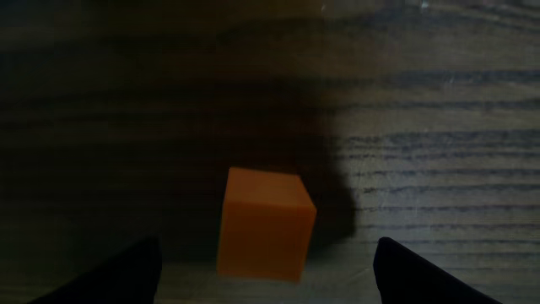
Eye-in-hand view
What is the distance that the fingertips are from the orange cube?
=> roughly 30mm
